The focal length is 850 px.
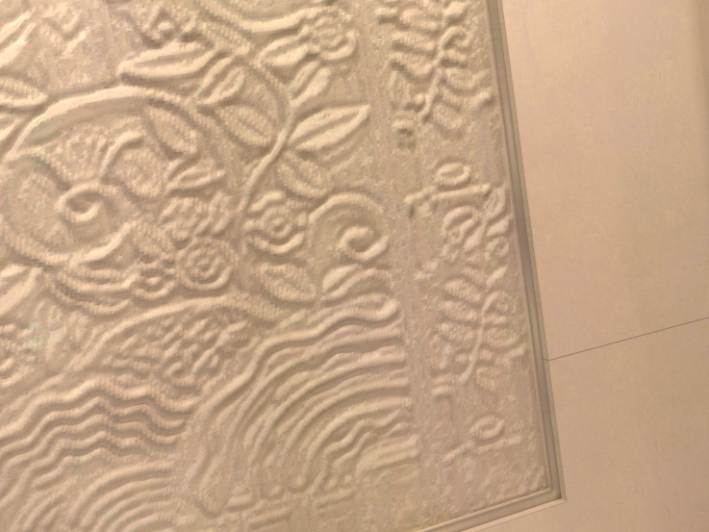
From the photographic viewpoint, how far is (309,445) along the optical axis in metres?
1.28

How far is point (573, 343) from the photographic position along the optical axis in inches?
54.4

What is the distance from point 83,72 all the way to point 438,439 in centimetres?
75

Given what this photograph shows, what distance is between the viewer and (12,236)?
111cm

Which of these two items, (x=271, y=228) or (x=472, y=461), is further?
(x=472, y=461)

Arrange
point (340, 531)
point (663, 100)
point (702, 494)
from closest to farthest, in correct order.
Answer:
point (340, 531) → point (663, 100) → point (702, 494)

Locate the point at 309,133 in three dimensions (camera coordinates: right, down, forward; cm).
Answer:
(-7, -19, 123)

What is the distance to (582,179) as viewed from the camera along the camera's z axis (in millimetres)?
1358

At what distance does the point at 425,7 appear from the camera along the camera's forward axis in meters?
1.27

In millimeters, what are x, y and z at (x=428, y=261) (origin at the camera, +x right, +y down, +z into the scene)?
(114, -7, 1312)

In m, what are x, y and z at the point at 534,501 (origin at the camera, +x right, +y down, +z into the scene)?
(0.29, 0.39, 1.40)

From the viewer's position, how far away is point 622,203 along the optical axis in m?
1.39

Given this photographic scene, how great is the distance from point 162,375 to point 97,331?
0.11 m

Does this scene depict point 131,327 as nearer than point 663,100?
Yes

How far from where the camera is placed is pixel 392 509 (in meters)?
1.33

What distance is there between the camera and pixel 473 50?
4.28 feet

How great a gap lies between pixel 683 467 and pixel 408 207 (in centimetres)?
68

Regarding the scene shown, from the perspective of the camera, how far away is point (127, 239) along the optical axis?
1158mm

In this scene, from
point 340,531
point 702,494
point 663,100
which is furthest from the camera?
point 702,494

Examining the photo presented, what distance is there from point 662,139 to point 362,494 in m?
0.75

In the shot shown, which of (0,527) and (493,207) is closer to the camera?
(0,527)

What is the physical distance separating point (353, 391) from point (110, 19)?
24.7 inches

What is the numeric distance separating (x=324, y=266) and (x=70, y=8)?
49cm
